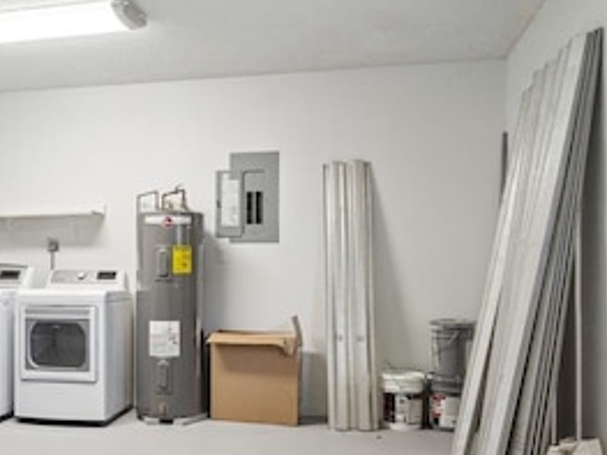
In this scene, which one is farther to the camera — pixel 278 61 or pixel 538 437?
pixel 278 61

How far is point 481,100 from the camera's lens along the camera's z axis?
4777 millimetres

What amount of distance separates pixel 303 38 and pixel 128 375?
2688 millimetres

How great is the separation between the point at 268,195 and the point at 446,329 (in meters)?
1.56

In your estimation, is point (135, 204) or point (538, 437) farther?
point (135, 204)

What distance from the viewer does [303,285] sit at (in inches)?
185

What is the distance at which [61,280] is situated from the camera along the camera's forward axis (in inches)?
178

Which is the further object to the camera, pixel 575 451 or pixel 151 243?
pixel 151 243

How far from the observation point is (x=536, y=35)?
3.93m

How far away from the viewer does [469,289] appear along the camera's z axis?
4.70 meters

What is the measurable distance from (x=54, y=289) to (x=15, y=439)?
1.13 meters

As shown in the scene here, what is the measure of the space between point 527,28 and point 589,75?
4.69ft

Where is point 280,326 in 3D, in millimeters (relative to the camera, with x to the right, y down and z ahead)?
(-205, 750, 4679)

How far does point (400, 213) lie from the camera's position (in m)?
4.73

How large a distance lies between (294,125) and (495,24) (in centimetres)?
147

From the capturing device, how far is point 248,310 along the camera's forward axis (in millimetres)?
4714

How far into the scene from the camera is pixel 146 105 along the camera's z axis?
4.86m

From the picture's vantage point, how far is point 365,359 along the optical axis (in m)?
4.37

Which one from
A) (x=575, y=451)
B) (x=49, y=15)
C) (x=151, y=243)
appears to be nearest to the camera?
(x=575, y=451)

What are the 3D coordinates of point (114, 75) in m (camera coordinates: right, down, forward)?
(-1.46, -1.15, 4.64)

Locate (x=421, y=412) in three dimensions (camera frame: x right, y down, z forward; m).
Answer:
(0.75, 1.26, 4.37)

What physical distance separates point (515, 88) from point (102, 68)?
2808 millimetres

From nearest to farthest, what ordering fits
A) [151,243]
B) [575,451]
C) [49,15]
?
[575,451] → [49,15] → [151,243]
